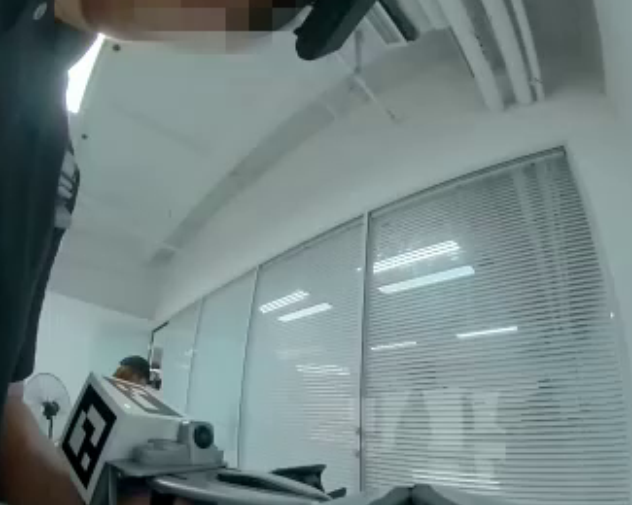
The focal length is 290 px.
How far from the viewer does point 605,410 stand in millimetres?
547

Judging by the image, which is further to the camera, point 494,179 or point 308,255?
point 308,255

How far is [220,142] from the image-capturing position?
321.8 centimetres

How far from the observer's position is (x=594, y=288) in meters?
0.765

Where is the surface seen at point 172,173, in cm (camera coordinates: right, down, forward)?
(-170.6, -96.3, 367.8)

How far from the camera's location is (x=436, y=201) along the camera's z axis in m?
1.544

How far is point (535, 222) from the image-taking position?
1.066 metres

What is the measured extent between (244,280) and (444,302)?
2.090m

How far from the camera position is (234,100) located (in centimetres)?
275.6

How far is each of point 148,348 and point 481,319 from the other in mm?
5869

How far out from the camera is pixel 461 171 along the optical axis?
1.476 m

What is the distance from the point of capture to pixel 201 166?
3.529m

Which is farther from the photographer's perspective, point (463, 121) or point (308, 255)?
point (308, 255)

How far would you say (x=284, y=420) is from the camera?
1.705 m

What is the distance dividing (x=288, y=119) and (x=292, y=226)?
42.20 inches

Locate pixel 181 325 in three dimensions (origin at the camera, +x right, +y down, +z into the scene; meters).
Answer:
(-1.849, 0.890, 4.024)

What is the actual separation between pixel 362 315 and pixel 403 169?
951 millimetres

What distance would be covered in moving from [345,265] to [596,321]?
1.395m

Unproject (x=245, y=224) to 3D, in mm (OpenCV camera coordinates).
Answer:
(-750, -310, 3393)

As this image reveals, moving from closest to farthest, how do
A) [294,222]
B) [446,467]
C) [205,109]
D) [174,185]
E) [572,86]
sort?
[446,467], [572,86], [294,222], [205,109], [174,185]

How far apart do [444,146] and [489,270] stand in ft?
2.913

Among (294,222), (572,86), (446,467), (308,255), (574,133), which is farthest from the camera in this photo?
(294,222)
